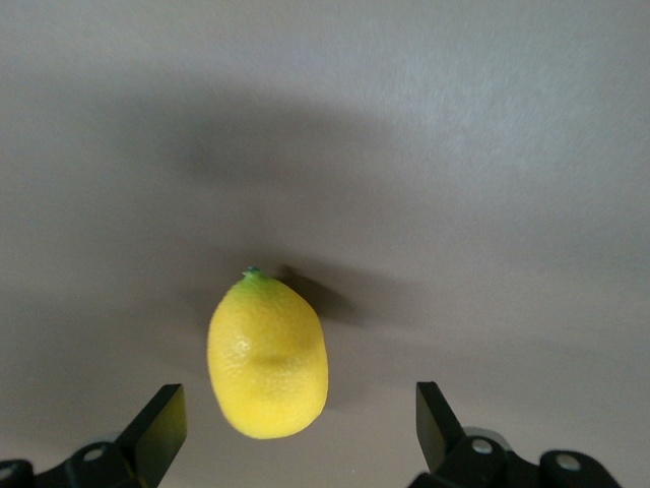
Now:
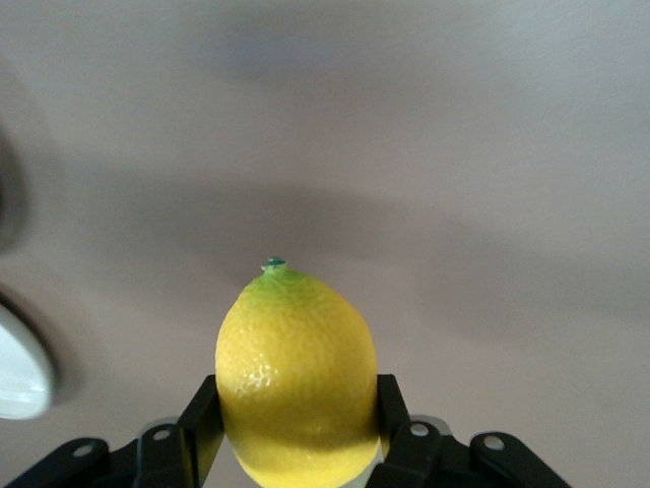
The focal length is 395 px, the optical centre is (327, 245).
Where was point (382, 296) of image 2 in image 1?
[144, 357]
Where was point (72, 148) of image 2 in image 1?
out of view
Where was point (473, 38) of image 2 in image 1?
[204, 100]
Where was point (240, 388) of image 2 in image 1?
moved
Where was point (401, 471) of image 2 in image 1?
on the gripper
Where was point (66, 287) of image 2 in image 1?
out of view
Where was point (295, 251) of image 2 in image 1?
[49, 301]
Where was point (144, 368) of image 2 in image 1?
out of view
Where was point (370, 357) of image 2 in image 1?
moved
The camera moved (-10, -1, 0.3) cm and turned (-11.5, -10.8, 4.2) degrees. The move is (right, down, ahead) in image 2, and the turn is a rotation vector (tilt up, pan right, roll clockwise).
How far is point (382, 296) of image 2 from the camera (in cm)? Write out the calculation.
In image 1: (144, 357)
Lens distortion: small
With the camera's turn undone = (144, 357) rotated by (11.5, 10.8, -4.2) degrees = (238, 280)
Parallax in x = 238 − 382 = -144 px
Pixels from centre = 238 − 327 = -89 px
Depth = (focal length × move right − pixels from centre × move ahead) / parallax = (395 × (-10) − (-89) × 0.3) / (-144) = (-3950 − (-26.7)) / (-144) = -3923.3 / (-144) = 27.2 cm
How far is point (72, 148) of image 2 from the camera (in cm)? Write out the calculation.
In image 1: out of view, so can't triangulate
Estimated depth ≈ 26.7 cm
